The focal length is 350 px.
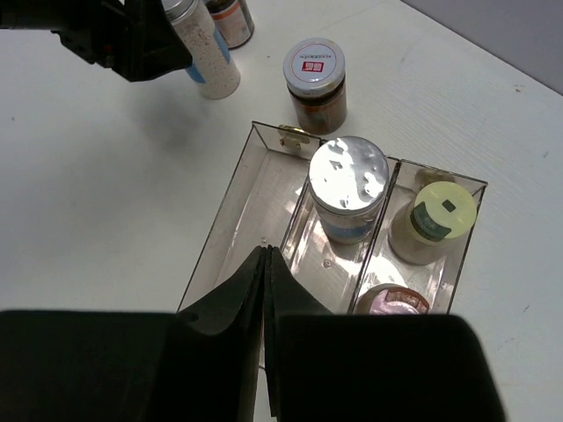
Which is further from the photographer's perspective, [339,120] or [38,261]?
[38,261]

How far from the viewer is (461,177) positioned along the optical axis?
31.3cm

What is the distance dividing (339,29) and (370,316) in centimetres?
49.7

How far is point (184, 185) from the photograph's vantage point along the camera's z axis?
0.442 meters

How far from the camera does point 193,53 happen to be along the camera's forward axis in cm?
37.9

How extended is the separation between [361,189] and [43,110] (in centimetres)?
52.8

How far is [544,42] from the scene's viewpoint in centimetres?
35.0

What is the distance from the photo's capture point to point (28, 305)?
0.445 meters

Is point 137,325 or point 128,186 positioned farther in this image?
point 128,186

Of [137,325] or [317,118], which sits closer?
[137,325]

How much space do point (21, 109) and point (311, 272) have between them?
1.700 feet

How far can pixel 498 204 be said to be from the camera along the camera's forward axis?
36.4cm

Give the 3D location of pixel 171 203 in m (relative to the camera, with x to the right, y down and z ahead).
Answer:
(-0.141, -0.016, 0.440)

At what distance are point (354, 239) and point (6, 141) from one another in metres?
0.542

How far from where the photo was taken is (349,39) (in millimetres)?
447

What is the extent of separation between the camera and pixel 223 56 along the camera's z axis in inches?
16.10

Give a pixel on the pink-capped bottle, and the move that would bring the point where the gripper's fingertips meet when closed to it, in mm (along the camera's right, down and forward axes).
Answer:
[391,303], offset (89, 49, 108)

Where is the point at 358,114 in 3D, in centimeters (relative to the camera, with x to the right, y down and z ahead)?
(9.4, -12.4, 41.9)

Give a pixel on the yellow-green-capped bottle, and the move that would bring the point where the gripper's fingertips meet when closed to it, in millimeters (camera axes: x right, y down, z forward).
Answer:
(444, 211), offset (133, -20, 118)
